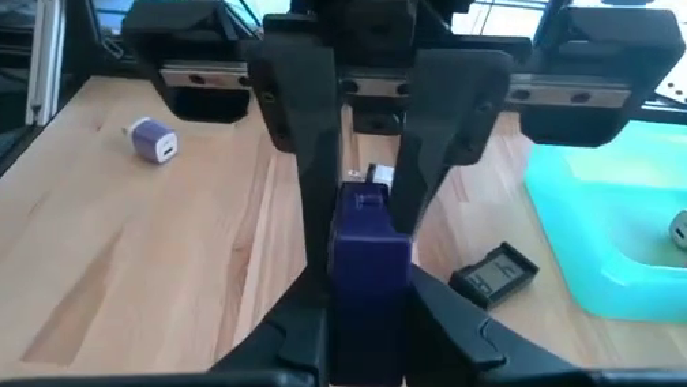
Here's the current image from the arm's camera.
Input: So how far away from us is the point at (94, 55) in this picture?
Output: 497 millimeters.
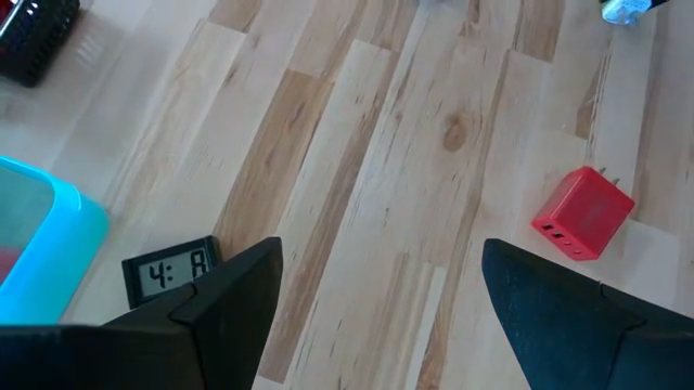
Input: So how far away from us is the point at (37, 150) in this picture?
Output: 269 millimeters.
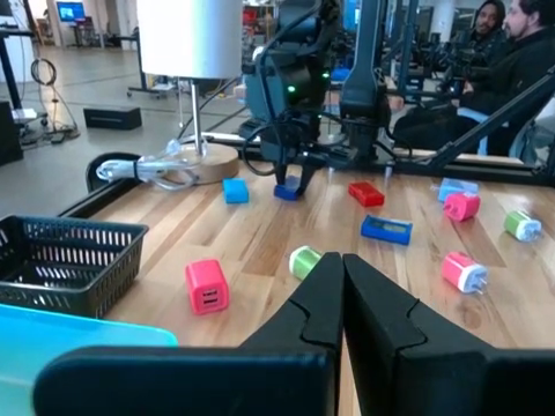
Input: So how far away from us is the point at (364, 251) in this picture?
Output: 454 millimeters.
